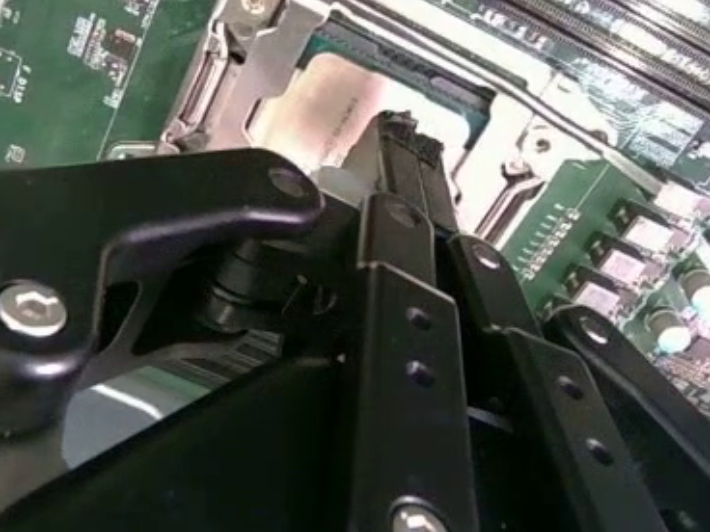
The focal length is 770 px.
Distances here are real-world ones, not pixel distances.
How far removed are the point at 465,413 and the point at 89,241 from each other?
0.149ft

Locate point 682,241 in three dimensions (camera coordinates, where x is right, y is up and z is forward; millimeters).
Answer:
(79, 6, 186)

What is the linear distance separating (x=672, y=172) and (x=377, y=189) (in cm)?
7.7

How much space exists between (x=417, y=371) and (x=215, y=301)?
0.119 feet

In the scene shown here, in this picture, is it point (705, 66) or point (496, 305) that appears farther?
point (705, 66)

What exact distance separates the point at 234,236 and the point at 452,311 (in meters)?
0.03

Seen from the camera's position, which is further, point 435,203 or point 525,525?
point 435,203

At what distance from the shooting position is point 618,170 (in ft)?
0.58

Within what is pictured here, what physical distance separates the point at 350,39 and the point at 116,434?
0.12 meters

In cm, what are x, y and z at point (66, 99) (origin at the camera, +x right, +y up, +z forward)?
(-6.7, 3.9, 17.3)

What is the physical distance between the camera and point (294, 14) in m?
0.15

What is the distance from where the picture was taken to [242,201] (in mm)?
106

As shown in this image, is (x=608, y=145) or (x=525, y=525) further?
(x=608, y=145)

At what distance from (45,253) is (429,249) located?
61 mm

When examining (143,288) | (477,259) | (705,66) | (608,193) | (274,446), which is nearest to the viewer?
(274,446)

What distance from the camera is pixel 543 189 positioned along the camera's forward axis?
0.17 meters

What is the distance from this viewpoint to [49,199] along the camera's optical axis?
3.42 inches

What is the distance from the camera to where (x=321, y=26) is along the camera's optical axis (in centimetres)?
15.8

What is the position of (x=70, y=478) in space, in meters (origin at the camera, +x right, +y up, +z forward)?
(-0.024, -0.018, 0.066)

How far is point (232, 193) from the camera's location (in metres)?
0.11

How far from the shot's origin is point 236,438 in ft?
0.25

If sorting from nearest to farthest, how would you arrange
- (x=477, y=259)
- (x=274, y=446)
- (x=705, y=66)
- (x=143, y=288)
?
1. (x=274, y=446)
2. (x=143, y=288)
3. (x=477, y=259)
4. (x=705, y=66)

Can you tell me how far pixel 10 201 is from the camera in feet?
0.28
